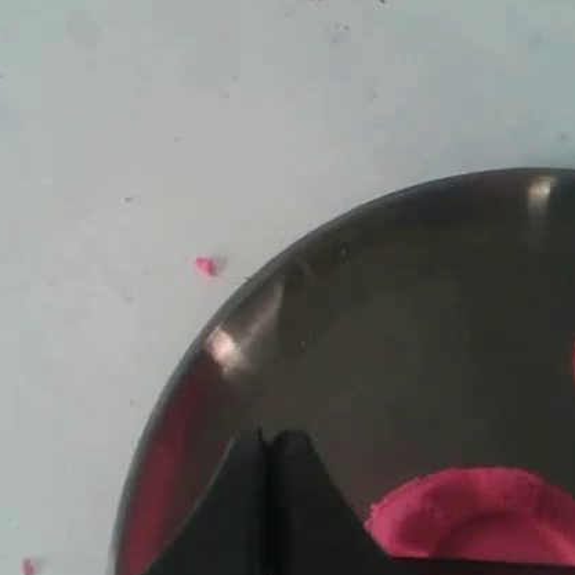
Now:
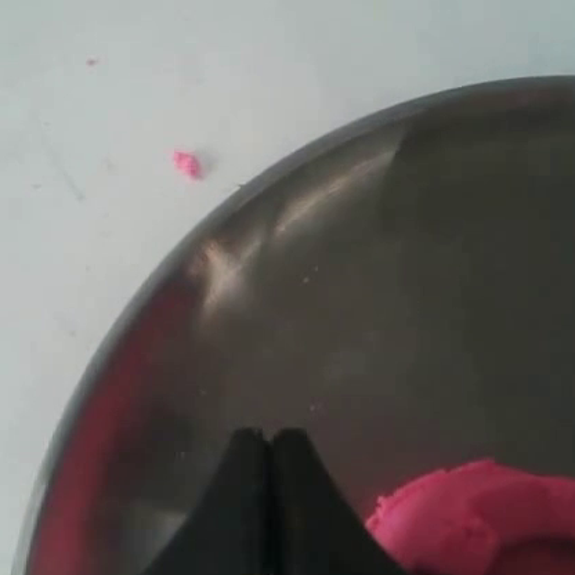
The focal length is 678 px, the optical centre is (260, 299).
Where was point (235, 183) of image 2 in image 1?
[243, 276]
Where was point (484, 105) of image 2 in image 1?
[422, 200]
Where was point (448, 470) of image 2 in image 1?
[424, 479]
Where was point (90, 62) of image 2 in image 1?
[128, 199]
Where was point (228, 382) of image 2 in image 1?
[251, 427]
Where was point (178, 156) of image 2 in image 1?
[198, 261]
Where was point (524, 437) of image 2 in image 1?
[481, 448]
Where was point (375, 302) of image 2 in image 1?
[357, 355]
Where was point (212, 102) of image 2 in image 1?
[220, 218]
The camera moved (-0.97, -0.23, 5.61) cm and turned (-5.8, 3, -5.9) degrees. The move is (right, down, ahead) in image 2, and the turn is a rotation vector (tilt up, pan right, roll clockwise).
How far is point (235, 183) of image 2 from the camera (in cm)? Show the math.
Match in image 1: (243, 276)
Lens distortion: small
Without the rotation = (243, 276) rotated by (5.8, -3, 5.9) degrees = (213, 203)
Disparity in x = 213 − 235 = -22 px
Pixels from centre = 213 − 260 = -47 px
Depth = (focal length × move right − pixels from centre × move ahead) / disparity = (678 × (-0.97) − (-47) × 5.61) / (-22) = (-657.66 − (-263.67)) / (-22) = -393.99 / (-22) = 17.9 cm
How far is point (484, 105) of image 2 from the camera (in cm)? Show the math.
Match in image 1: (422, 200)
Lens distortion: small
Without the rotation = (422, 200) rotated by (5.8, -3, 5.9) degrees = (401, 146)
Disparity in x = 401 − 484 = -83 px
Pixels from centre = 401 − 260 = 141 px
Depth = (focal length × move right − pixels from centre × move ahead) / disparity = (678 × (-0.97) − 141 × 5.61) / (-83) = (-657.66 − 791.01) / (-83) = -1448.67 / (-83) = 17.5 cm
